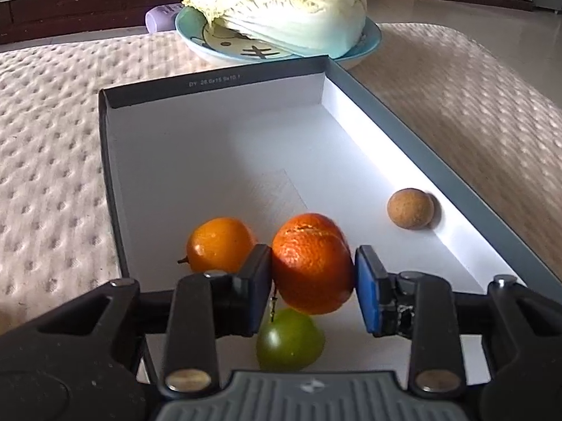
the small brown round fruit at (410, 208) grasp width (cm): 2.7
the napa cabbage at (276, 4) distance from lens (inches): 14.0
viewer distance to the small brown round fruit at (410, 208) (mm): 226
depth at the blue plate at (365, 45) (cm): 38.5
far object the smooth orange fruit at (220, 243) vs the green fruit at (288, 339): smooth orange fruit
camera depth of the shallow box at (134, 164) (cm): 25.0
